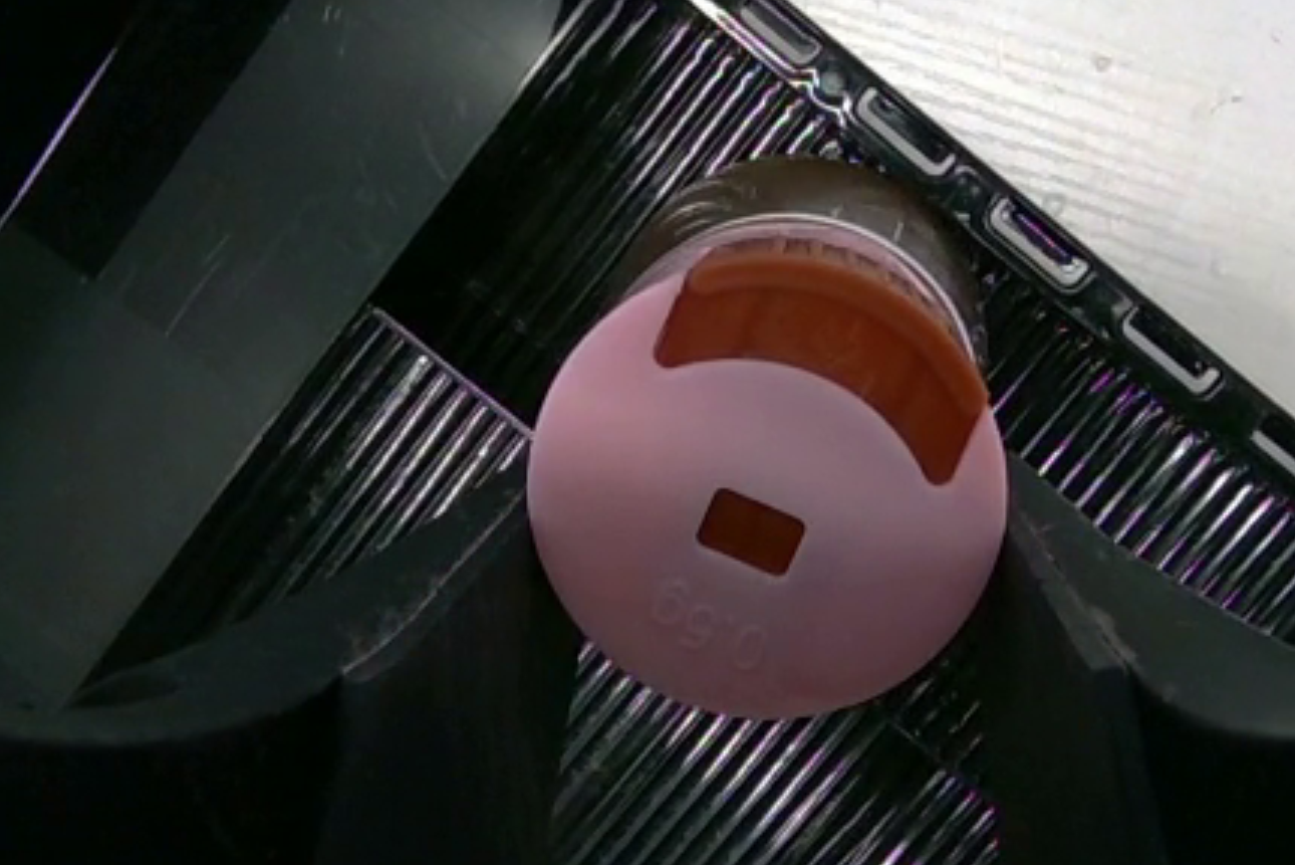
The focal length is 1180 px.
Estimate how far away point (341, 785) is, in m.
0.067
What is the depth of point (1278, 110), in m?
0.229
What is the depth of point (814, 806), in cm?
23.0
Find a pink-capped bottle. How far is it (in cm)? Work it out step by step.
Pixel: (769, 519)
Endpoints: (534, 438), (998, 438)
Span in the image = 998 - 534 = 464 px
Physical span ~ 4.4 cm
Depth = focal length * physical span / span in the image = 1180 * 4.4 / 464 = 11.2 cm
